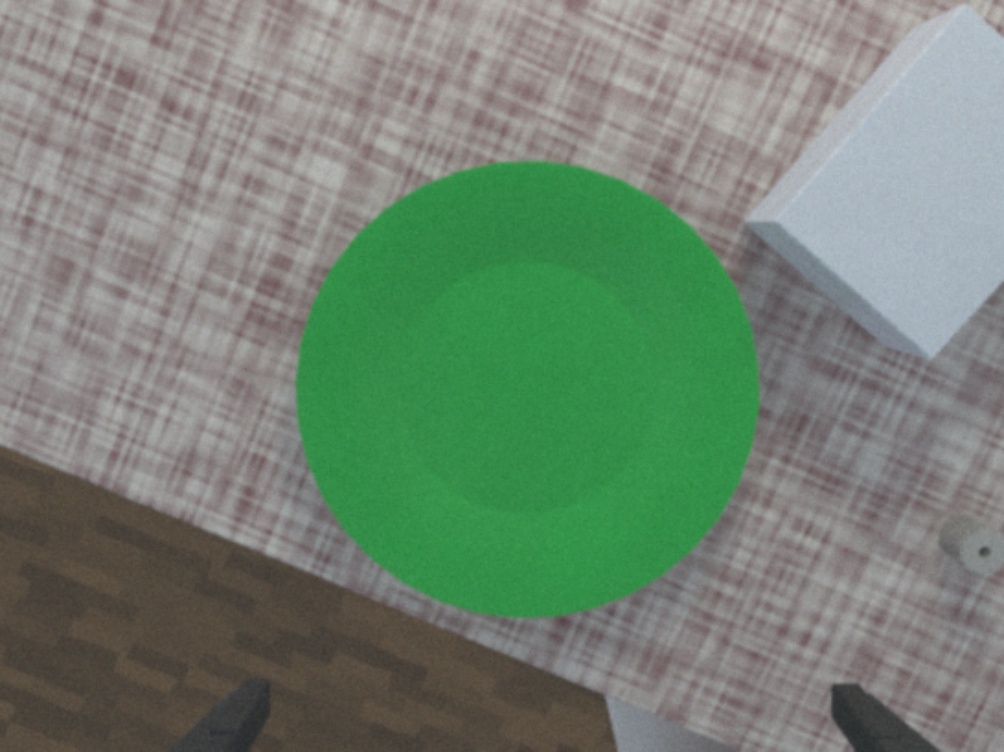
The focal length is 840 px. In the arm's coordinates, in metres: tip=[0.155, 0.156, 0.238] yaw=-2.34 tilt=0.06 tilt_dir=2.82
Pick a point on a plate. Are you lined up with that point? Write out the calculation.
Plate: pixel (526, 388)
Spot straight below the gripper: (518, 417)
Error right in the picture ≈ 0.004 m
Error up in the picture ≈ 0.014 m
Picture right, in the arm's axes = (cos(yaw), sin(yaw)) = (cos(-2.34), sin(-2.34)) = (-0.696, -0.718)
Picture up, in the arm's axes = (-sin(yaw), cos(yaw)) = (0.718, -0.696)
Move = error right · picture right + error up · picture up = 0.004 · (-0.696, -0.718) + 0.014 · (0.718, -0.696) = (0.007, -0.013) m
New position = tip + move = (0.155, 0.156) + (0.007, -0.013) = (0.162, 0.143) m
Length of the move = √(0.007² + (-0.013)²) = 0.015 m
Lined up (within 0.02 m)? 0.015 < 0.02, so yes
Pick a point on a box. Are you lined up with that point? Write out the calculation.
Box: pixel (929, 182)
Spot straight below the gripper: (518, 417)
Error right in the picture ≈ 0.174 m
Error up in the picture ≈ 0.108 m
Picture right, in the arm's axes = (cos(yaw), sin(yaw)) = (cos(-2.34), sin(-2.34)) = (-0.696, -0.718)
Picture up, in the arm's axes = (-sin(yaw), cos(yaw)) = (0.718, -0.696)
Move = error right · picture right + error up · picture up = 0.174 · (-0.696, -0.718) + 0.108 · (0.718, -0.696) = (-0.044, -0.200) m
New position = tip + move = (0.155, 0.156) + (-0.044, -0.200) = (0.111, -0.044) m
Length of the move = √((-0.044)² + (-0.200)²) = 0.205 m
Lined up (within 0.02 m)? 0.205 ≥ 0.02, so no
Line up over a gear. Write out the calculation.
Gear: pixel (973, 545)
Spot straight below the gripper: (518, 417)
Error right in the picture ≈ 0.214 m
Error up in the picture ≈ -0.060 m
Picture right, in the arm's axes = (cos(yaw), sin(yaw)) = (cos(-2.34), sin(-2.34)) = (-0.696, -0.718)
Picture up, in the arm's axes = (-sin(yaw), cos(yaw)) = (0.718, -0.696)
Move = error right · picture right + error up · picture up = 0.214 · (-0.696, -0.718) + (-0.060) · (0.718, -0.696) = (-0.192, -0.112) m
New position = tip + move = (0.155, 0.156) + (-0.192, -0.112) = (-0.037, 0.044) m
Length of the move = √((-0.192)² + (-0.112)²) = 0.222 m
Lined up already (within 0.02 m)? 0.222 ≥ 0.02, so no
